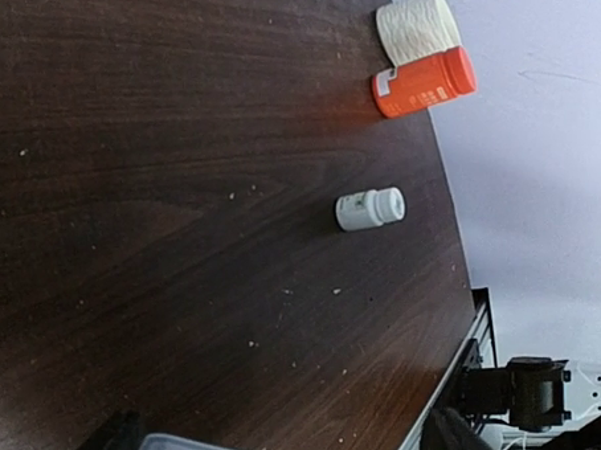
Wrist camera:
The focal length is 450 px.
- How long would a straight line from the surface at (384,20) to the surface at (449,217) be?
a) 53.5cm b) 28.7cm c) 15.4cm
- b) 28.7cm
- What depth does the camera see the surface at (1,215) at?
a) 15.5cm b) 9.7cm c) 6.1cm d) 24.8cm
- a) 15.5cm
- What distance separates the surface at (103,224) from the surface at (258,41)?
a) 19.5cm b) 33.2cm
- a) 19.5cm
